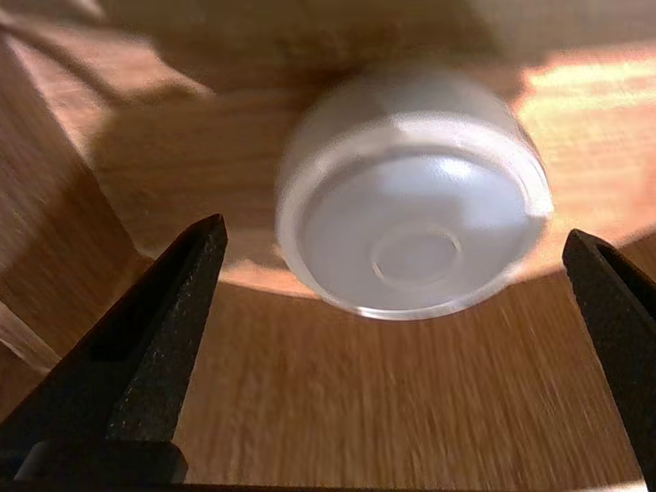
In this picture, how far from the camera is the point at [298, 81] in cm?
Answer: 15cm
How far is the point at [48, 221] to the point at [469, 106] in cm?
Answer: 14cm
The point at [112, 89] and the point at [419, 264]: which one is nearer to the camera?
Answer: the point at [419, 264]
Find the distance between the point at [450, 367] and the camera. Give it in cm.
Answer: 20cm
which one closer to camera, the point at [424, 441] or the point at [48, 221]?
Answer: the point at [48, 221]
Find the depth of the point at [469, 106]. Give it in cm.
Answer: 11cm
